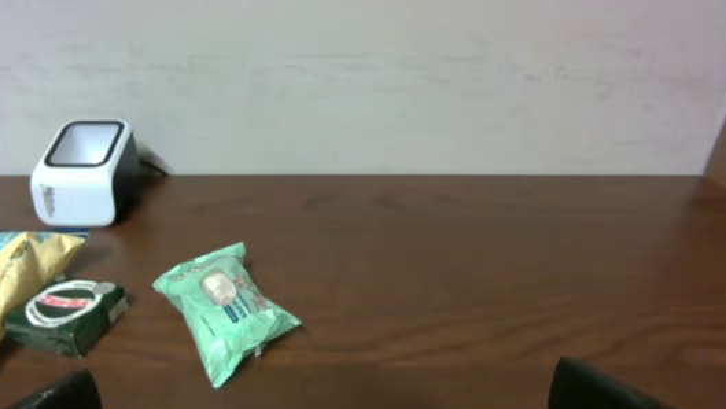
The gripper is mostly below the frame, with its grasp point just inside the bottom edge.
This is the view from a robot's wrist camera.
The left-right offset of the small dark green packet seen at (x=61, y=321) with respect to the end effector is 187 mm to the left.
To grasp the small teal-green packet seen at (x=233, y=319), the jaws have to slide left.
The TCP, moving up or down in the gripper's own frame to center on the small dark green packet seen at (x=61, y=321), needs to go 117 mm down.
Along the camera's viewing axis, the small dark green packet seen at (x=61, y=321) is 325 mm out.
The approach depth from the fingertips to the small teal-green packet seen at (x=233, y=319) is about 194 mm.
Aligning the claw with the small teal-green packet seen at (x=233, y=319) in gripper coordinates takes 59 mm to the left and 111 mm down.
